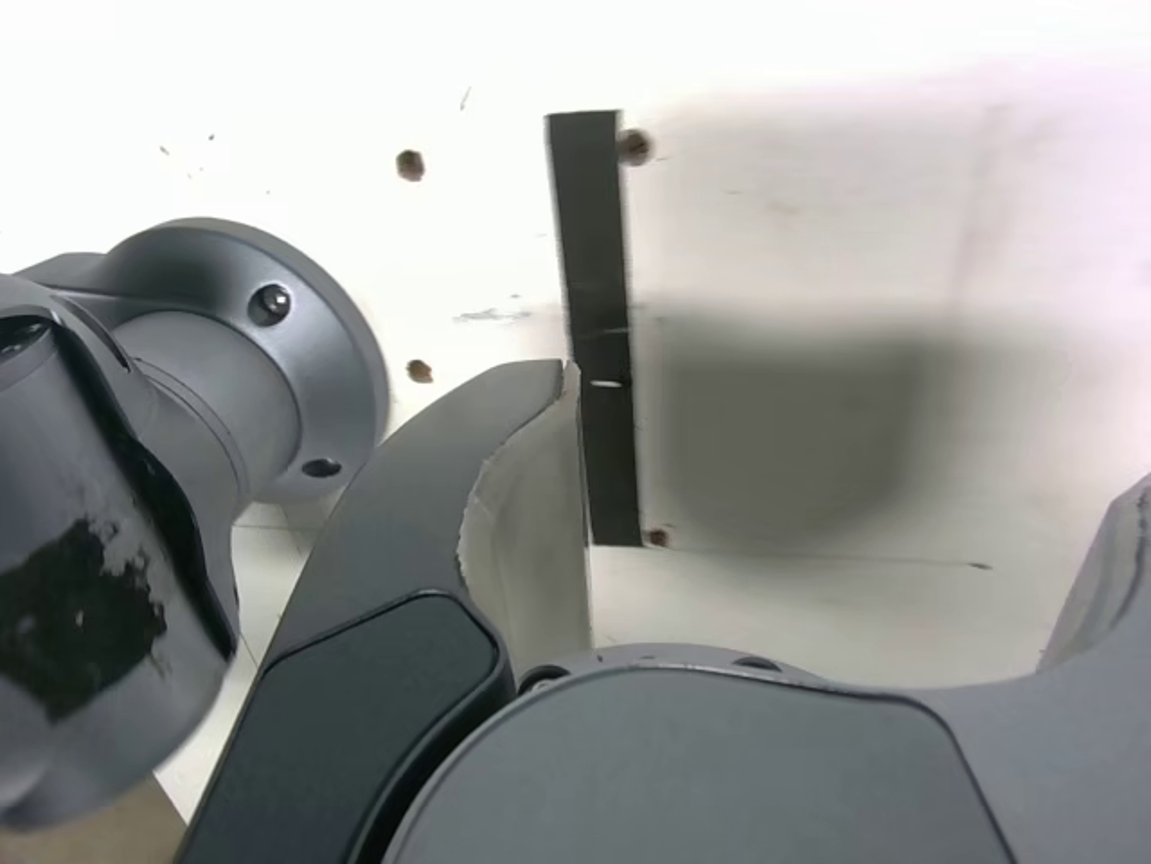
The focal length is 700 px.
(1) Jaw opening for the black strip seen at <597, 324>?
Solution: 1.8cm.
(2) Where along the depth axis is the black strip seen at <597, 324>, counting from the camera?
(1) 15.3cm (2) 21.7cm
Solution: (2) 21.7cm
